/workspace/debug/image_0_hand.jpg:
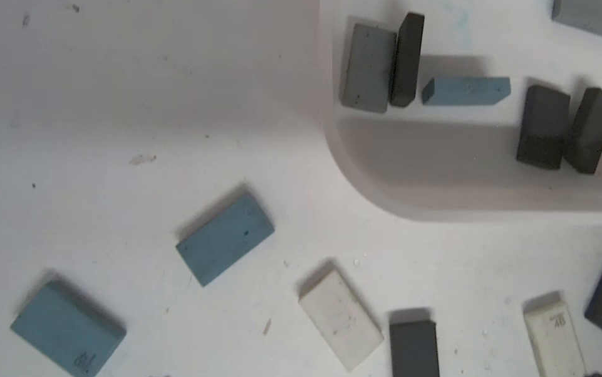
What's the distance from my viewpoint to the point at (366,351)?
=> 0.225 metres
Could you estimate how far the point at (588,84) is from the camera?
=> 0.238 metres
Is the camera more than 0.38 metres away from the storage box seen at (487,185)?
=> no
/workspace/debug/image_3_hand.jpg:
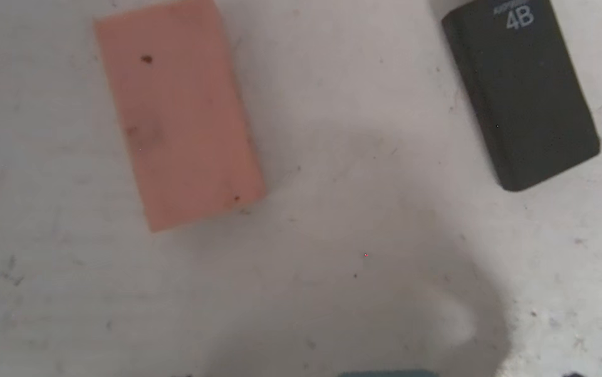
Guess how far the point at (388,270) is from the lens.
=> 0.104 metres
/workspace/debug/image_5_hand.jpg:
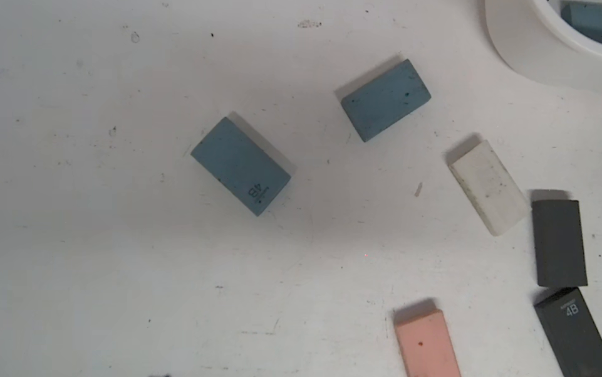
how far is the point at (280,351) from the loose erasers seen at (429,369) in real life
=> 0.073 metres
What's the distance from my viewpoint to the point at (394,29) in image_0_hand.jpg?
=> 0.240 metres
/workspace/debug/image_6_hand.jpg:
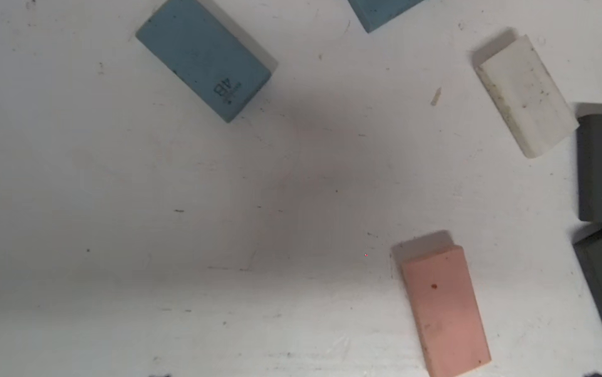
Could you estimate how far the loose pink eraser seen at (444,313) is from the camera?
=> 0.161 metres
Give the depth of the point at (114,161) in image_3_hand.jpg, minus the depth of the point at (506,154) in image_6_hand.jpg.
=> -0.066 metres
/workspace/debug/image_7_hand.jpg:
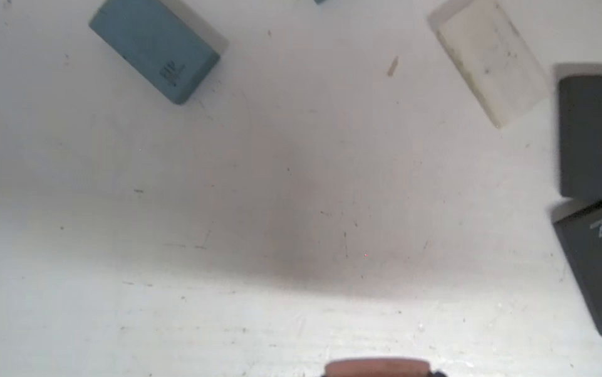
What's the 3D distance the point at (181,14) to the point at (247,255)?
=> 0.095 metres
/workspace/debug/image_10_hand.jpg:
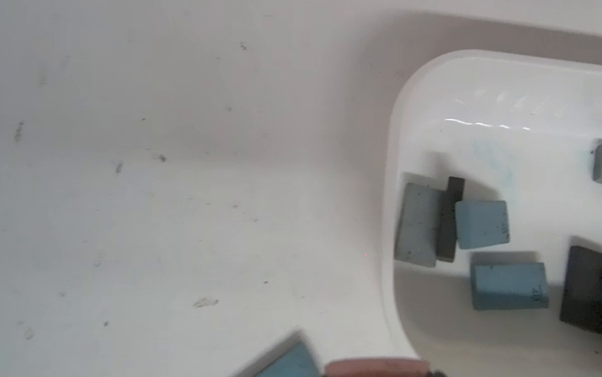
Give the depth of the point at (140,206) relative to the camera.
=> 0.272 metres
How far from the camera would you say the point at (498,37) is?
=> 0.282 metres
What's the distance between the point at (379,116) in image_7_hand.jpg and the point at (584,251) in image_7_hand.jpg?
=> 0.091 metres
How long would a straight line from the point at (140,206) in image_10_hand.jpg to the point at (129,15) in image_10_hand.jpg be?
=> 0.123 metres
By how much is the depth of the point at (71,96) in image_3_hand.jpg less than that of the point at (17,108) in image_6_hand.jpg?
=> 0.068 metres
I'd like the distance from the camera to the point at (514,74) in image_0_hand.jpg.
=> 0.238 metres
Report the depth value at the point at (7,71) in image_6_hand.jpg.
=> 0.172 metres
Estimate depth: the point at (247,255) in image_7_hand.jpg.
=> 0.175 metres
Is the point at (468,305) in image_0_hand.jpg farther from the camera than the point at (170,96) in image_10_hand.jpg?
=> no
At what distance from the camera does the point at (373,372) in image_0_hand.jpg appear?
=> 0.234 metres
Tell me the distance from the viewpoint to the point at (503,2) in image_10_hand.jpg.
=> 0.288 metres
